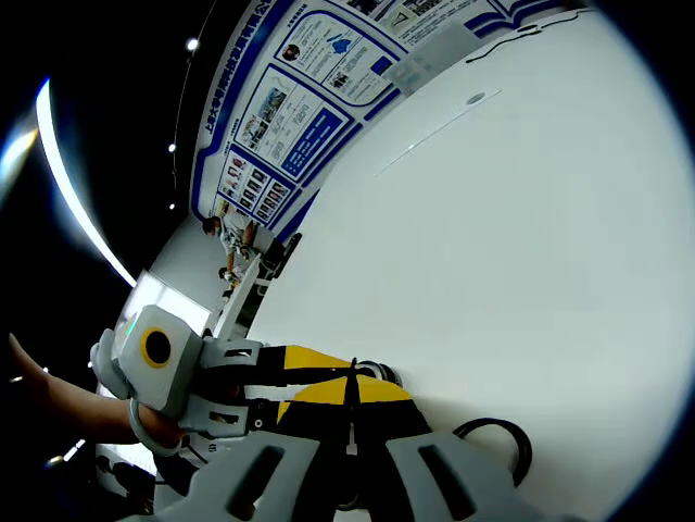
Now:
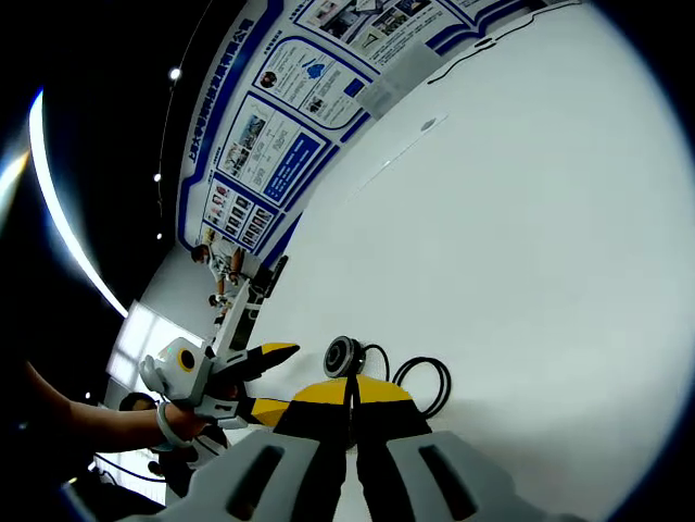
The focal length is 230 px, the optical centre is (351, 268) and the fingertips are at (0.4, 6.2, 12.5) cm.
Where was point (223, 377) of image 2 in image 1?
[216, 374]
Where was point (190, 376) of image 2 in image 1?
[164, 374]
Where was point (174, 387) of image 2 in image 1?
[138, 391]
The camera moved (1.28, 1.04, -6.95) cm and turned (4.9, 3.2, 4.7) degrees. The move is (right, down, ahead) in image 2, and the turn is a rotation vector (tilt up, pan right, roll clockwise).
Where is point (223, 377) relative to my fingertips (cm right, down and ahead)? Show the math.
In image 1: (216, 374)
Lens distortion: too large to triangulate
Depth ≈ 23.0 cm
Right of the camera ≈ -16.0 cm
Down from the camera ≈ 13.6 cm
Offset = (right, down, depth) − fingertips = (-16.0, 13.6, 23.0) − (0.4, 6.2, 12.5) = (-16.4, 7.4, 10.5) cm
Between the fingers? no
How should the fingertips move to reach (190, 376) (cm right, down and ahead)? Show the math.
In image 1: (164, 374)
Lens distortion: too large to triangulate
Depth ≈ 18.8 cm
Right of the camera ≈ -18.0 cm
Down from the camera ≈ 12.0 cm
Offset = (right, down, depth) − fingertips = (-18.0, 12.0, 18.8) − (0.4, 6.2, 12.5) = (-18.4, 5.8, 6.3) cm
Between the fingers? no
